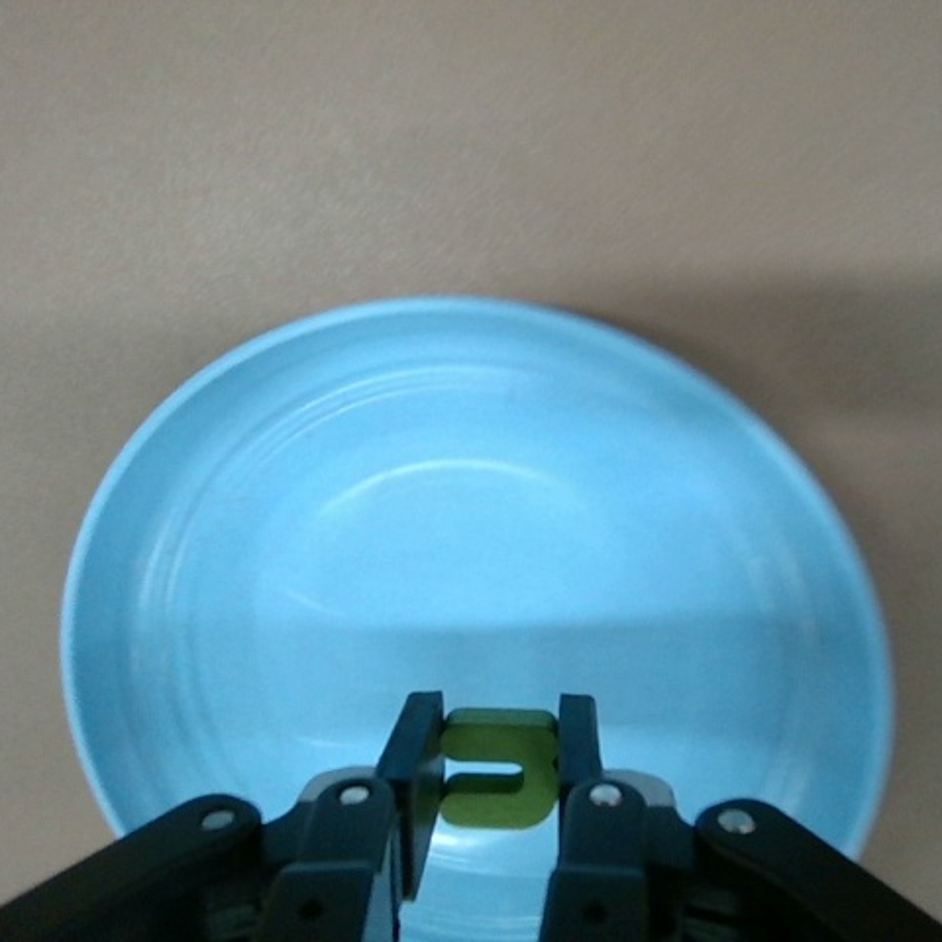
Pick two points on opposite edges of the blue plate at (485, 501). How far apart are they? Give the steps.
True size ≈ 18.2 cm
Edges: (73, 558), (865, 582)
Apparent size = √((865 - 73)² + (582 - 558)²) = 792 px
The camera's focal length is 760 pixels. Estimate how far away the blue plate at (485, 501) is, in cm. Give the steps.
Depth = focal length · true size / apparent size = 760 · 18.2 / 792 = 17.5 cm
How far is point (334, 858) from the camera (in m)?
0.10
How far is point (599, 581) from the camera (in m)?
0.19
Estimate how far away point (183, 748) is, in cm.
20.9
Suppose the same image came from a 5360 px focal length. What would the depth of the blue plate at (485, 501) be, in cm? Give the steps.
Depth = focal length · true size / apparent size = 5360 · 18.2 / 792 = 123.2 cm
